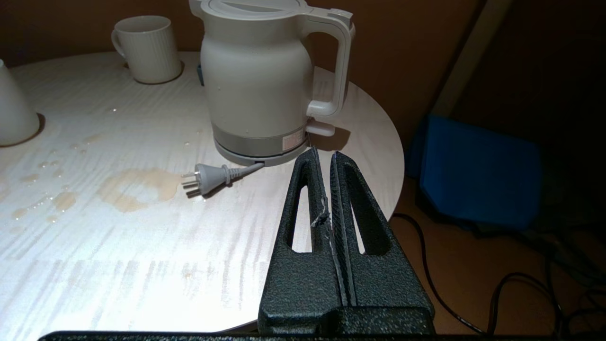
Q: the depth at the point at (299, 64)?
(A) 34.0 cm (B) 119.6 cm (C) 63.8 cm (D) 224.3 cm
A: A
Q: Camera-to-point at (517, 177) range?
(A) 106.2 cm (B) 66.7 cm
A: B
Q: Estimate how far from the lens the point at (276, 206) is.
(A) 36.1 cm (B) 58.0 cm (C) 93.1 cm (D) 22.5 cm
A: A
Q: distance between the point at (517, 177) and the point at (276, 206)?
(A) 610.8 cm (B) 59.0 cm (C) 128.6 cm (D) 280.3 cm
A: B
